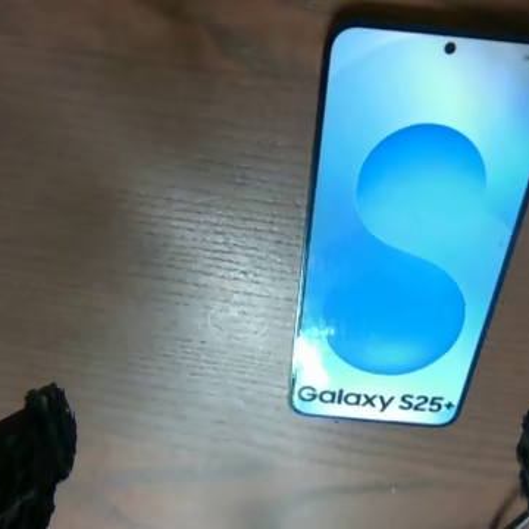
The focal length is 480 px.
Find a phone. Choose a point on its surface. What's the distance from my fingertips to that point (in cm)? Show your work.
Where the fingertips would meet: pixel (291, 434), depth ≈ 9.5 cm
Phone: pixel (441, 97), depth ≈ 14.8 cm
Forward = object depth - fingertip depth = 14.8 - 9.5 = 5.3 cm
Right of the fingertips ≈ 4.6 cm
Down from the fingertips ≈ -8.6 cm
Total distance = sqrt(forward^2 + right^2 + down^2) = sqrt(5.3^2 + 4.6^2 + (-8.6)^2) = 11.1 cm
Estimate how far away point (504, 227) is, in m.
0.17
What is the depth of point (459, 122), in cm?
15.1
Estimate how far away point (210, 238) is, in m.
0.18
